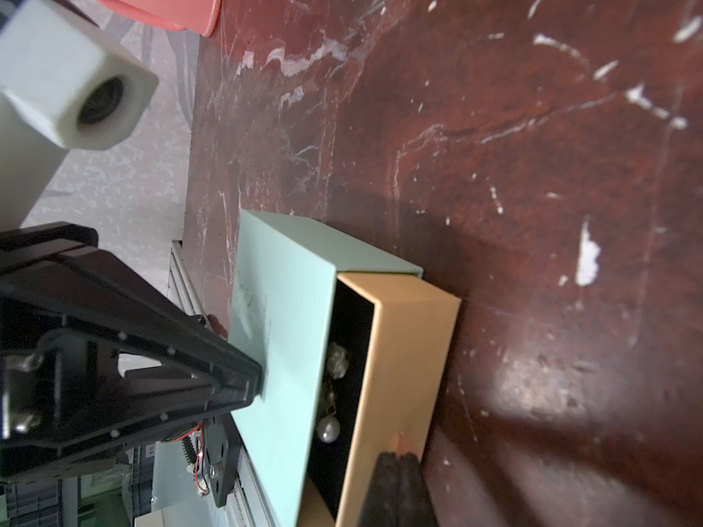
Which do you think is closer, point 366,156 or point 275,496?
point 275,496

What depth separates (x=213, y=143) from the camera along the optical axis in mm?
376

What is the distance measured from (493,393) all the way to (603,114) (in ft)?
0.230

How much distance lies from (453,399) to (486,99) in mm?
85

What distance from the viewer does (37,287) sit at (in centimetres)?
11.6

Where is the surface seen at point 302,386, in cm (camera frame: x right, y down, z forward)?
(-1.5, 3.7, 11.3)

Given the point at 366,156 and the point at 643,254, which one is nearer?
the point at 643,254

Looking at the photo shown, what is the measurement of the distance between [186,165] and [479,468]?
0.597m

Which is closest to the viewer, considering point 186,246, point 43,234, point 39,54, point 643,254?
point 643,254

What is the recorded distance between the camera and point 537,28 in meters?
0.085

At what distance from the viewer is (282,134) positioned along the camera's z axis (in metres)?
0.225

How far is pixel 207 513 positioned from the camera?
1.128 ft

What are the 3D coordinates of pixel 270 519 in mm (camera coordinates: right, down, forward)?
(-51, 153, 225)

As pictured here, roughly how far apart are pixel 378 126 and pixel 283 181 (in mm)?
98

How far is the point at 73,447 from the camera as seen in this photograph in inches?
5.05

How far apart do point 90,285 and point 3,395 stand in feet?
0.119

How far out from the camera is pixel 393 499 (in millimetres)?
73

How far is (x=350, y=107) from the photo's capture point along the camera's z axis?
16.0 cm

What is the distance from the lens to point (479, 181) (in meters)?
0.099

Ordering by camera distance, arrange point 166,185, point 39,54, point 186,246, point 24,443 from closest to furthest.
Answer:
point 39,54
point 24,443
point 186,246
point 166,185

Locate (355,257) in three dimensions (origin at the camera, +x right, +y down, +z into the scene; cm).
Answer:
(0.2, -0.2, 11.2)

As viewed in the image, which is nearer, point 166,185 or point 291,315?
point 291,315
